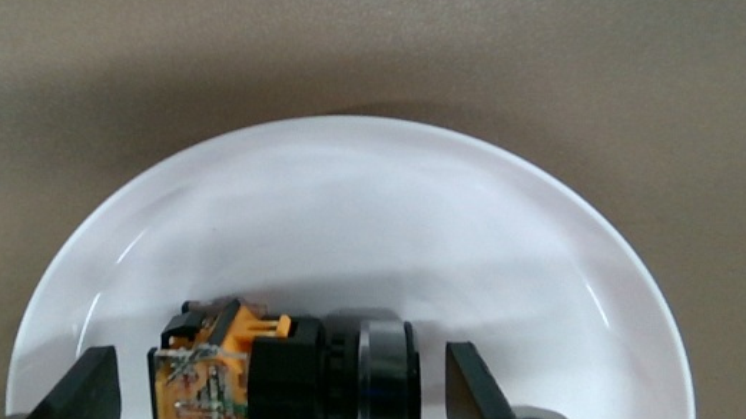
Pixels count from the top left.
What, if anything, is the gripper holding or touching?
Nothing clearly; its jaws appear open.
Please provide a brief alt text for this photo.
Black and orange component on a white plate
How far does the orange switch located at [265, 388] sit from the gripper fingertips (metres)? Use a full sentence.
The straight-line distance between the gripper tips and the orange switch located at [265, 388] is 0.03 metres.
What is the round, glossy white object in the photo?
It is a white plate.
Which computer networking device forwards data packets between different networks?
A router
